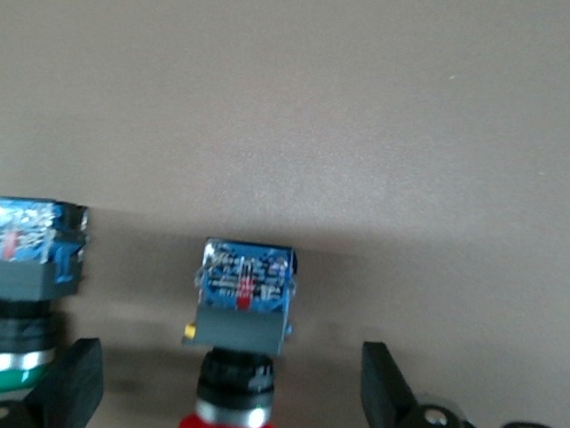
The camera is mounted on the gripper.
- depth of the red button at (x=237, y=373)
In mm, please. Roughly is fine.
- I'd estimate 164mm.
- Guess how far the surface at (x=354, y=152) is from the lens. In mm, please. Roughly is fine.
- The surface at (x=354, y=152) sits about 190mm away.
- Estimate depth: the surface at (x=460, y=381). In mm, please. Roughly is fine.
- Around 185mm.
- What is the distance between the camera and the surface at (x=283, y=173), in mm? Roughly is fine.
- Depth: 191mm.
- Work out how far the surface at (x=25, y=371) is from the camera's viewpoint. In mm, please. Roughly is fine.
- About 167mm.
